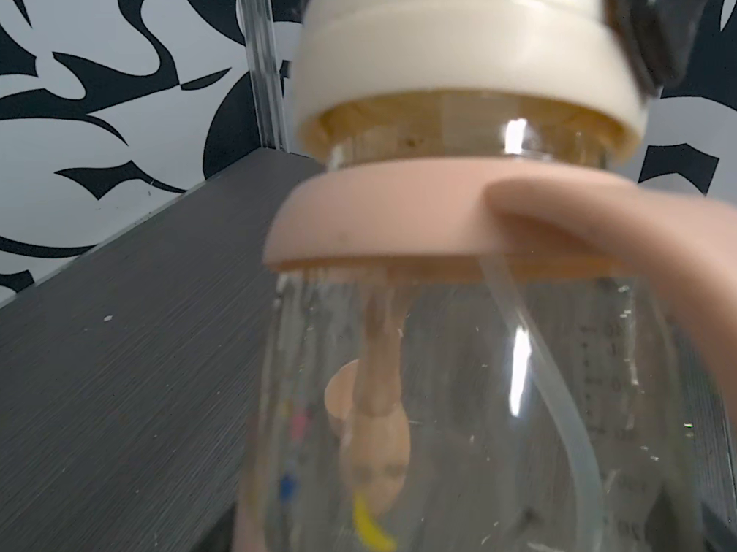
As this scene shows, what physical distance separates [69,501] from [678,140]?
75.0 centimetres

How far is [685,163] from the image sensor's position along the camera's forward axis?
2.046 feet

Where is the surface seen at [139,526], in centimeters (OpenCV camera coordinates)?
(-15.2, 16.0, 39.1)

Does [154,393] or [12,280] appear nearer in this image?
[154,393]

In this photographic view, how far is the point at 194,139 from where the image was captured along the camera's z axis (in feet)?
2.611

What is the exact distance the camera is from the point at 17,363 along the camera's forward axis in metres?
0.525

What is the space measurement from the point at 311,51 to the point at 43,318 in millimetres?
594

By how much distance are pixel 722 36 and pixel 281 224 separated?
0.695 m

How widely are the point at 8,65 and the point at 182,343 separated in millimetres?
323

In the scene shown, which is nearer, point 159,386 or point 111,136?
point 159,386

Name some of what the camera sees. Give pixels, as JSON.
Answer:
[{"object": "peach two-handle ring", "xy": [428, 228]}]

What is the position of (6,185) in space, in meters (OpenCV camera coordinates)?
(-0.373, -0.094, 0.594)

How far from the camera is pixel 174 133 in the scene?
0.761 m

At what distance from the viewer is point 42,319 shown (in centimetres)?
57.2

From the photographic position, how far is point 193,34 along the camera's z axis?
746mm

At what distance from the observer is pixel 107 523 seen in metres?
0.396

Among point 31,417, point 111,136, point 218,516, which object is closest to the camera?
point 218,516

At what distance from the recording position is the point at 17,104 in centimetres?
57.8
